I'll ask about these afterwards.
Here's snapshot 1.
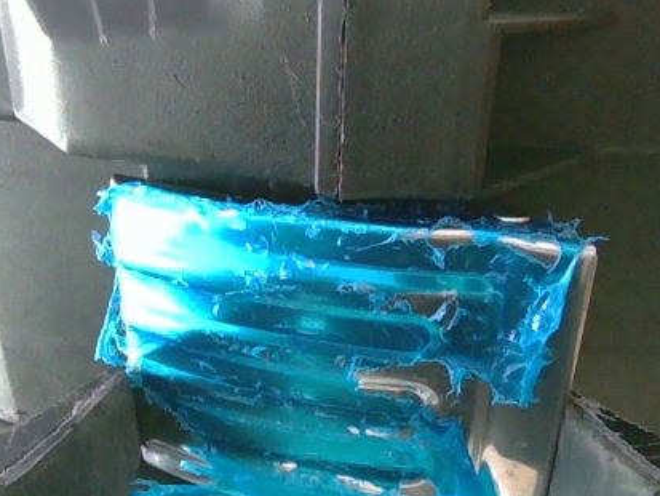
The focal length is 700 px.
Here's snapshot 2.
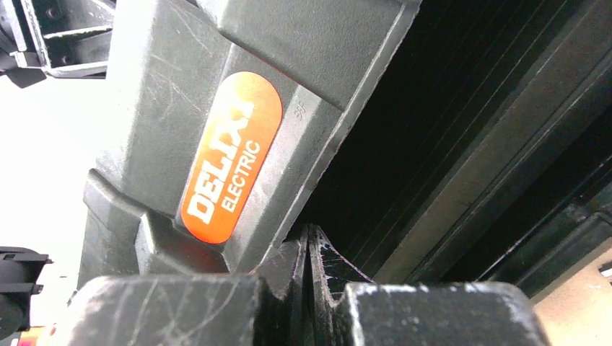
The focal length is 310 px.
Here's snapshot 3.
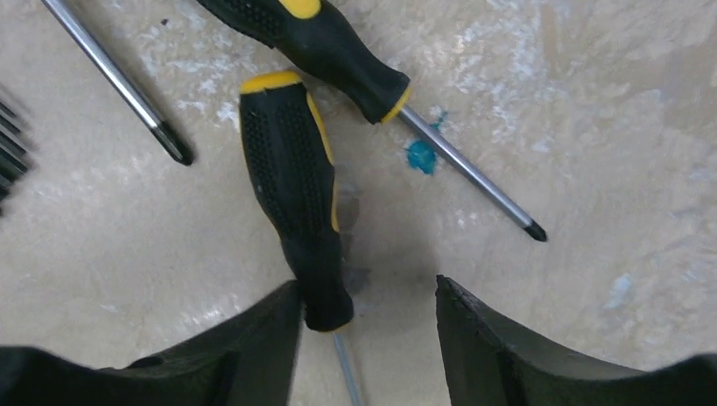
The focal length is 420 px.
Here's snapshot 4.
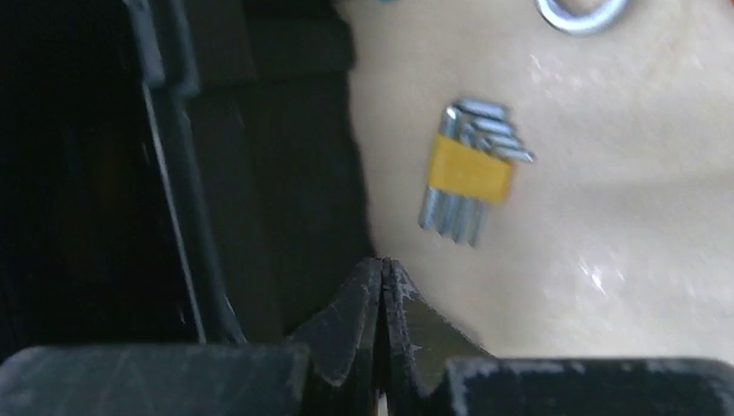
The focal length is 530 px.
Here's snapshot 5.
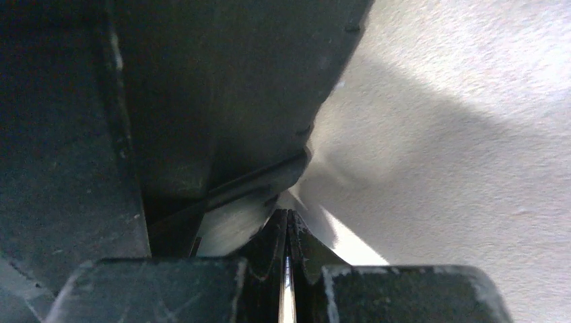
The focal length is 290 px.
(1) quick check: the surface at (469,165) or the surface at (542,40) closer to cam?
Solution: surface at (542,40)
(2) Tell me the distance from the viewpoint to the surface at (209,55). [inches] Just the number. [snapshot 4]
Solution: 5.6
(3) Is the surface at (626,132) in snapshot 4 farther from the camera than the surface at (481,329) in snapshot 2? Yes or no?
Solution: Yes
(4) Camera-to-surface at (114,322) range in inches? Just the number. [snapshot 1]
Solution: 4.7
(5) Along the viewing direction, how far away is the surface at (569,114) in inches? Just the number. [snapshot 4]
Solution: 7.2
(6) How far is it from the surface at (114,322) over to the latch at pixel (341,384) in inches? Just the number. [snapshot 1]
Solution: 1.6
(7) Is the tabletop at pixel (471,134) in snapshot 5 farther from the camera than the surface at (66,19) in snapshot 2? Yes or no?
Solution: No
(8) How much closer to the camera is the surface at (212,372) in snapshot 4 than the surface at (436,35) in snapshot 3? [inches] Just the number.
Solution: 3.8
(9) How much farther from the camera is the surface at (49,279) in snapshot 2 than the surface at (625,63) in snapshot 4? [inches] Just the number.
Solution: 8.2
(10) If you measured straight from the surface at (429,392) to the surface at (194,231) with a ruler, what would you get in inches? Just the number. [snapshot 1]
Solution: 1.7
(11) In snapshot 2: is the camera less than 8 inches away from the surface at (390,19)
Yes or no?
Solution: Yes
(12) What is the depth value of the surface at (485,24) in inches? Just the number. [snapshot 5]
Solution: 3.0
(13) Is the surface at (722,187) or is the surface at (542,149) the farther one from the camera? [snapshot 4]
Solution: surface at (542,149)
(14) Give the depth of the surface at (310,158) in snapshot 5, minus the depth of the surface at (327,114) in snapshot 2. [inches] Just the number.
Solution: 1.9
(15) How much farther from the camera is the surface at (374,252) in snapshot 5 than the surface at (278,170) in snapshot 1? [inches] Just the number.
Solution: 1.4
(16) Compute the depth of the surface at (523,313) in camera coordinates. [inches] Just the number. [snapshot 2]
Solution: 1.2
